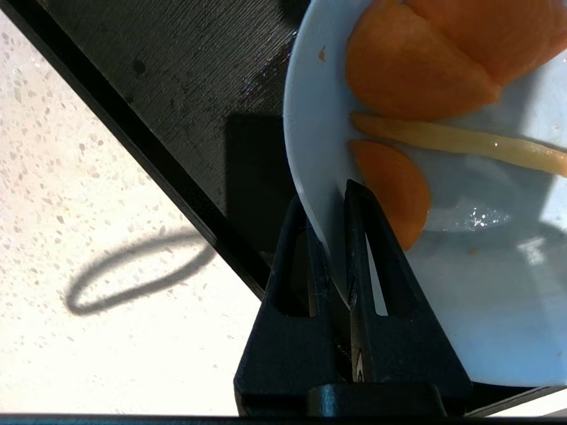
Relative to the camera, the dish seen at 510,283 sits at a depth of 15.1 cm.
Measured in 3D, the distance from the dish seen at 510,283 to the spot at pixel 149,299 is 17.1 cm.
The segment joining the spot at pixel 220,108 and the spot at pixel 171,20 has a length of 3.8 cm.
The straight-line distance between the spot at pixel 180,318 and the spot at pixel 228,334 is 2.7 cm.
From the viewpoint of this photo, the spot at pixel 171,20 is 15.6 cm away.
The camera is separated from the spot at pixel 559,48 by 11.9 cm.
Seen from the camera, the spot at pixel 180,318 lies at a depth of 20.3 cm.
